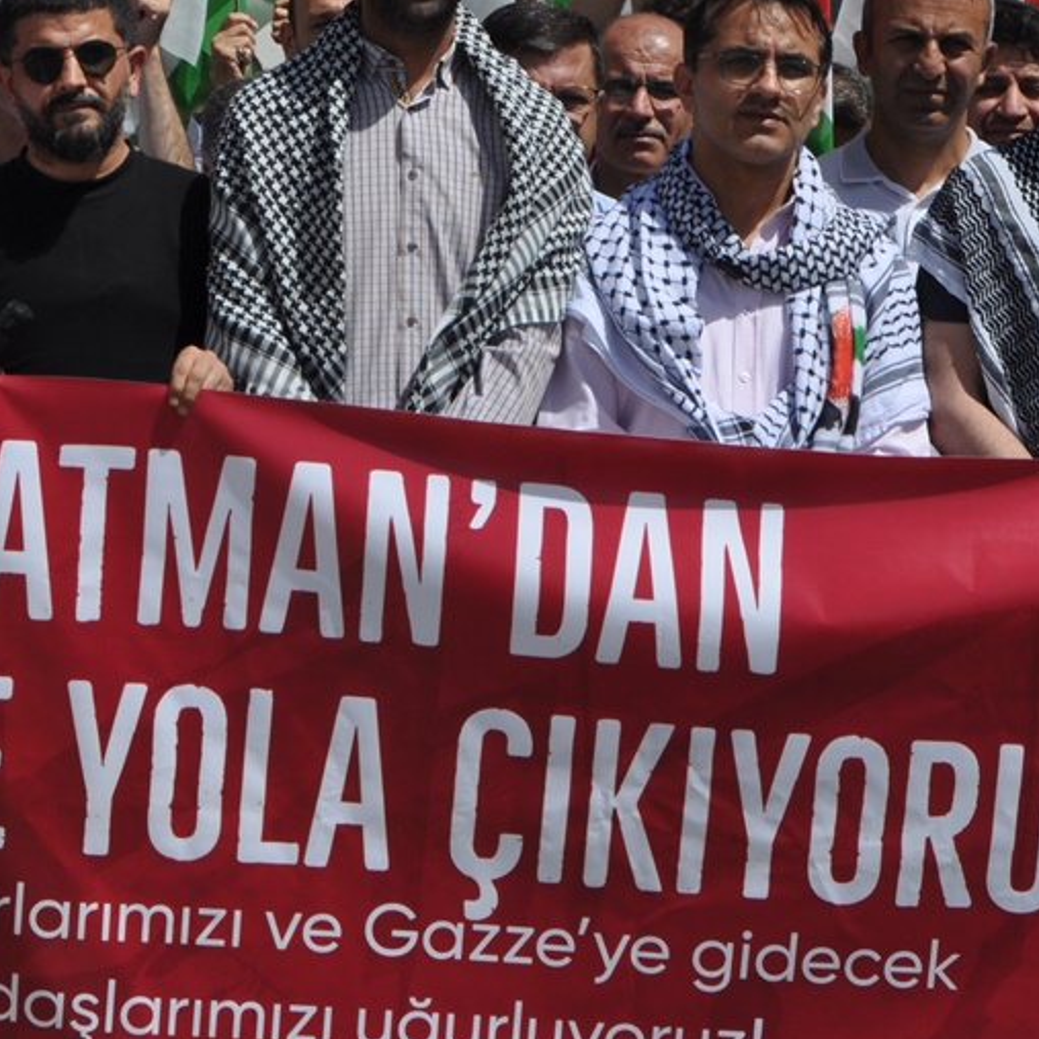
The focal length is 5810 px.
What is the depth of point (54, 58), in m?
7.54
